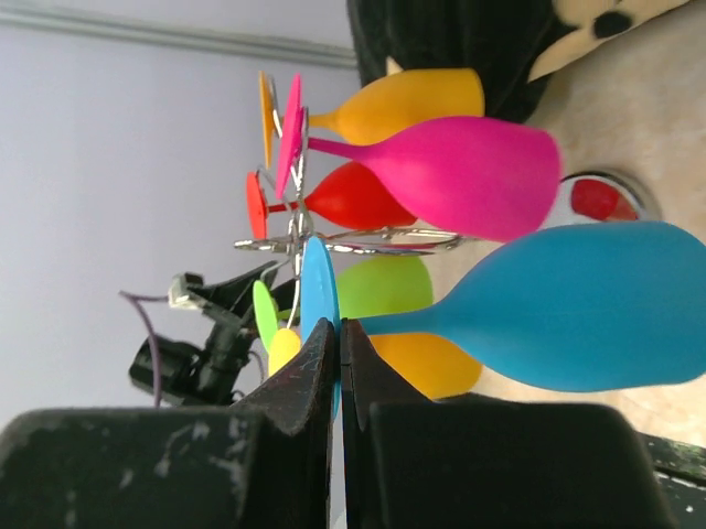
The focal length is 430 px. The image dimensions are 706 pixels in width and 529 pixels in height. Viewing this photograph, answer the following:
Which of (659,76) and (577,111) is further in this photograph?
(577,111)

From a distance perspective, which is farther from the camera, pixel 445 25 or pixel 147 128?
pixel 147 128

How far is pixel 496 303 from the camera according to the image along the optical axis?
17.7cm

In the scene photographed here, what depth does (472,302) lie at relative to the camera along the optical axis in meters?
0.180

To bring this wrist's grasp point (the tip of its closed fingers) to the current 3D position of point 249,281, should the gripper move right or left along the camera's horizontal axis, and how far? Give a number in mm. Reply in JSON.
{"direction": "left", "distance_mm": 118}

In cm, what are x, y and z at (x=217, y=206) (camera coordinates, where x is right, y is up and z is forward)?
(-26.3, 12.0, 84.2)

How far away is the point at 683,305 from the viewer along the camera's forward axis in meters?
0.160

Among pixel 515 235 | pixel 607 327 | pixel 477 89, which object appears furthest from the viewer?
pixel 477 89

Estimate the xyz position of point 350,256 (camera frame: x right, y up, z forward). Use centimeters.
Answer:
(-0.5, 2.5, 90.0)

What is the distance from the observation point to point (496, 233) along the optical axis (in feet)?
0.928

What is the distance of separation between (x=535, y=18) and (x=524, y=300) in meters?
0.288

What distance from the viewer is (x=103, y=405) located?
29.13 inches

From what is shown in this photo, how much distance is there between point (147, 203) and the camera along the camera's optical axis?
797 millimetres

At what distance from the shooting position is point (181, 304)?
554 mm

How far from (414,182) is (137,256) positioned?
26.54 inches

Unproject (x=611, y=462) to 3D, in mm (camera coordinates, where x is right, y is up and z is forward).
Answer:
(19, -14, 32)

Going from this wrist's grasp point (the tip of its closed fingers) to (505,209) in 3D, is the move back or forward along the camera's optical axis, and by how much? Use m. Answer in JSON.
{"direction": "forward", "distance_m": 0.115}

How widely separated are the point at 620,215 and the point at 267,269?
37.1 cm

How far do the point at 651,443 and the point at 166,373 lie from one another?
528 mm

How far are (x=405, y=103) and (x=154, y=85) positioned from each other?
689 mm

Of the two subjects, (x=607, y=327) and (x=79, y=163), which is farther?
(x=79, y=163)

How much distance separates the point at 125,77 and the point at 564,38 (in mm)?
767

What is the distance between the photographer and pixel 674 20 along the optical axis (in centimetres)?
37.0

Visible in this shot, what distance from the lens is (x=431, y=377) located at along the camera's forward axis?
1.167 feet

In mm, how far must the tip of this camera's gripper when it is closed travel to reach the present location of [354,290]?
280

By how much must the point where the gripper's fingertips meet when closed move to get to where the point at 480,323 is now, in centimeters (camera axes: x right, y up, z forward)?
(5.6, -0.2, 2.7)

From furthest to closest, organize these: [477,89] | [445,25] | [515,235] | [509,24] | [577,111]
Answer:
[577,111] → [445,25] → [509,24] → [477,89] → [515,235]
